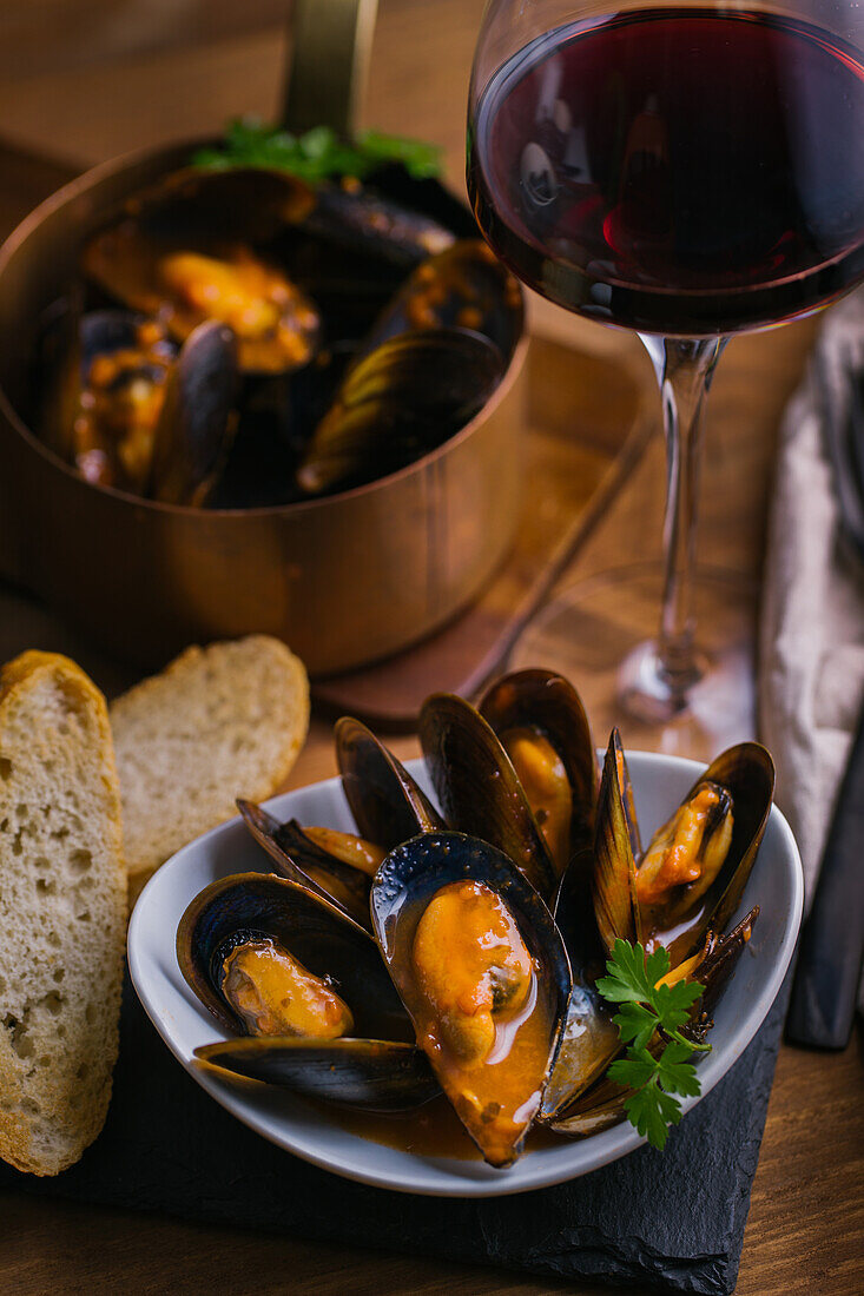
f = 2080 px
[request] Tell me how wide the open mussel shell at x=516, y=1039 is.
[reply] 33 mm
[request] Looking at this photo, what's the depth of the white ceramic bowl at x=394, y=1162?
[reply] 410 mm
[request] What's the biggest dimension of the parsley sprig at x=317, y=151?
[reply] 66 mm
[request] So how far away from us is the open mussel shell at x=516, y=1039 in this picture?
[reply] 408 mm
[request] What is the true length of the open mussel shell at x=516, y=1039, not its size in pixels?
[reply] 65 mm
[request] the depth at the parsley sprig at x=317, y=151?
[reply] 580 mm
